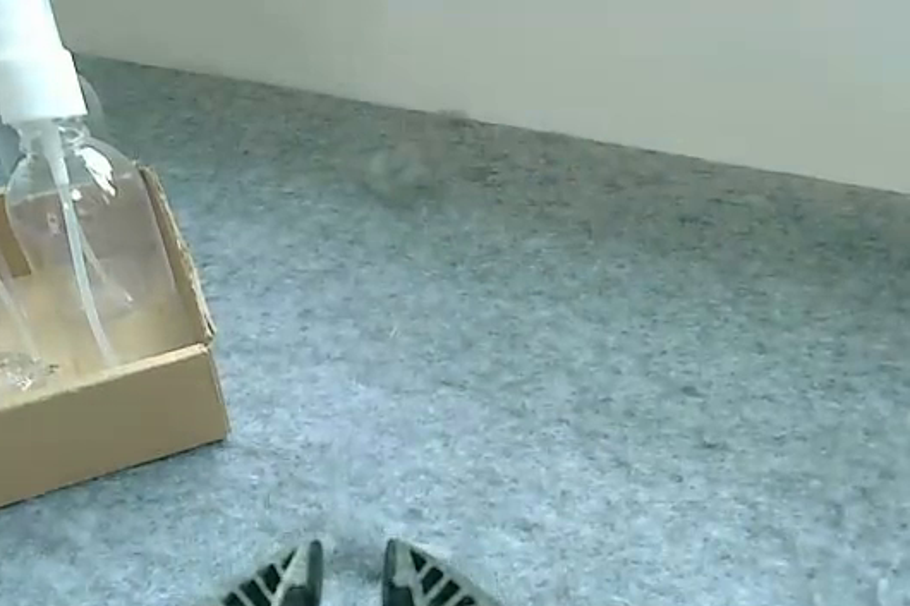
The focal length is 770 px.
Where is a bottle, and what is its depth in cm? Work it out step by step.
Position in the image: (79, 213)
Edge pixels: (7, 205), (119, 152)
Apparent size = √((119 - 7)² + (205 - 152)²) = 124 px
Actual size ≈ 3.6 cm
Distance from the camera = focal length · actual size / apparent size = 770 · 3.6 / 124 = 22.4 cm
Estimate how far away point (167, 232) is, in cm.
30.9
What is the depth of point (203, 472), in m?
0.261
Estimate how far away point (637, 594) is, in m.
0.218
